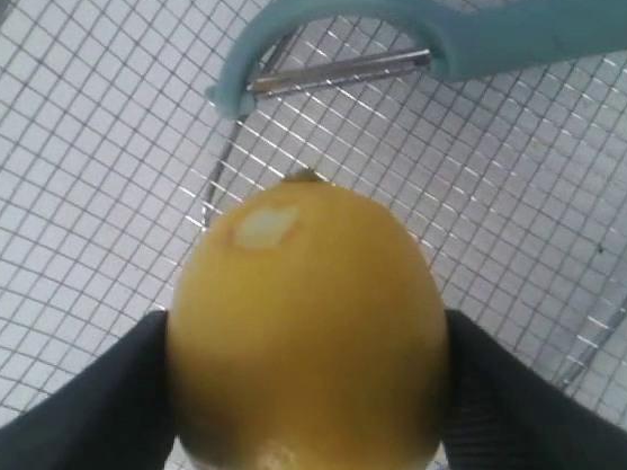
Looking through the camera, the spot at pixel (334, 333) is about 3.5 inches away.
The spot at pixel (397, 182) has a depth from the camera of 6.7 inches.
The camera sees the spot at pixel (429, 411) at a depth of 3.8 inches.
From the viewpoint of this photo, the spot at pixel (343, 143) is 6.6 inches away.
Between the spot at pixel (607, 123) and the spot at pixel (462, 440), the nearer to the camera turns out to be the spot at pixel (462, 440).
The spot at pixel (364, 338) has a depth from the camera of 3.6 inches.
